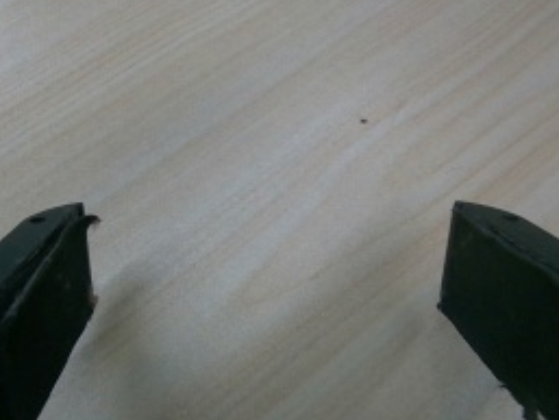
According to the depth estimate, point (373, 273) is 11.9 centimetres from the camera.
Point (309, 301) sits 11.5 centimetres from the camera.
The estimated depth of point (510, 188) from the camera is 13.2 centimetres.
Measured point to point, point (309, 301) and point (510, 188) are 6.3 centimetres apart.
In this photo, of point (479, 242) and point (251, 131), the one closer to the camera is point (479, 242).
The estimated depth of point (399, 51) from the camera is 14.7 centimetres.
